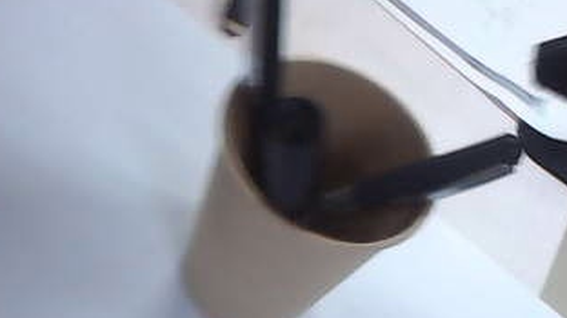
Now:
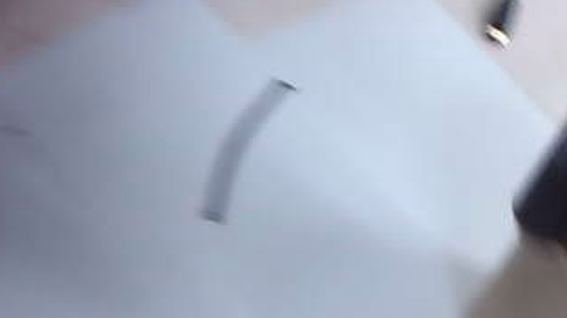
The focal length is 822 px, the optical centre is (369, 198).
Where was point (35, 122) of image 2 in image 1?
out of view
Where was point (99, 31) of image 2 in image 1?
out of view
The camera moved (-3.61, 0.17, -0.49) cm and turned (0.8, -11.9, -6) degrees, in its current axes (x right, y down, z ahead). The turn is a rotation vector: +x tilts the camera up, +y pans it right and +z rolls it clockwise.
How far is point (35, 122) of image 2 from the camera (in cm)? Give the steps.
Same point in image 1: out of view, so can't triangulate
Depth: about 31.5 cm
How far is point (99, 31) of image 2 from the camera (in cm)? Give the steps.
Same point in image 1: out of view, so can't triangulate
Depth: about 34.3 cm
